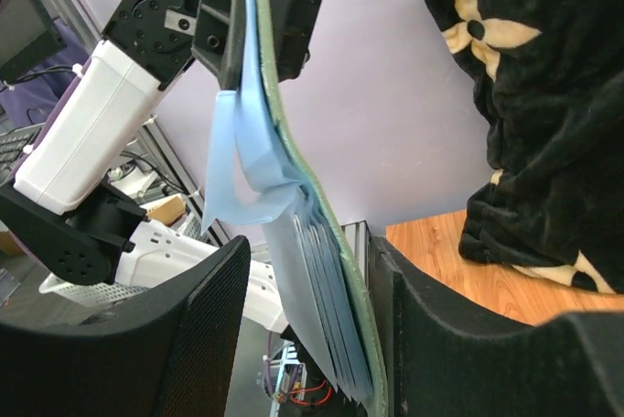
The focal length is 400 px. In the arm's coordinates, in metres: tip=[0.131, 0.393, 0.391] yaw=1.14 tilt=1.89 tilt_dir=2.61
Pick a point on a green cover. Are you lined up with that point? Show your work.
Green cover: at (354, 281)
Spot straight below the gripper: (310, 246)
Gap right in the picture: about 0.015 m
Gap up in the picture: about -0.021 m
Picture right, in the arm's axes = (cos(yaw), sin(yaw)) = (cos(1.14), sin(1.14)) = (0.418, 0.909)
Picture up, in the arm's axes = (-sin(yaw), cos(yaw)) = (-0.909, 0.418)
Move = gap right * picture right + gap up * picture up = 0.015 * (0.418, 0.909) + (-0.021) * (-0.909, 0.418) = (0.025, 0.005) m
Target = tip + move = (0.131, 0.393) + (0.025, 0.005) = (0.156, 0.398) m
Length of the move = sqrt(0.025^2 + 0.005^2) = 0.025 m
Lined up (within 0.02 m)? 0.025 >= 0.02, so no
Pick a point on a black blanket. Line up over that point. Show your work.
Black blanket: at (584, 50)
Spot straight below the gripper: (310, 246)
Gap right in the picture: about 0.259 m
Gap up in the picture: about 0.298 m
Picture right, in the arm's axes = (cos(yaw), sin(yaw)) = (cos(1.14), sin(1.14)) = (0.418, 0.909)
Picture up, in the arm's axes = (-sin(yaw), cos(yaw)) = (-0.909, 0.418)
Move = gap right * picture right + gap up * picture up = 0.259 * (0.418, 0.909) + 0.298 * (-0.909, 0.418) = (-0.163, 0.360) m
Target = tip + move = (0.131, 0.393) + (-0.163, 0.360) = (-0.032, 0.753) m
Length of the move = sqrt((-0.163)^2 + 0.360^2) = 0.395 m
Already lined up (within 0.02 m)? 0.395 >= 0.02, so no
